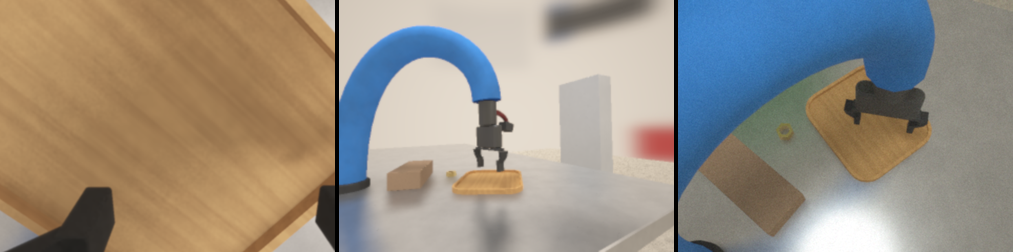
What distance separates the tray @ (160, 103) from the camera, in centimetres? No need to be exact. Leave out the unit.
13

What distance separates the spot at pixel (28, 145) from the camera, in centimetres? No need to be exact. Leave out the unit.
14

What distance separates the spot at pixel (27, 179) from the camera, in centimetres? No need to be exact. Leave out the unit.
15

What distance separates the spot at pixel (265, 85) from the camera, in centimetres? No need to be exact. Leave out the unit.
13

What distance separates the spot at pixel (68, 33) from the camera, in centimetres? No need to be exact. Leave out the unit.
12

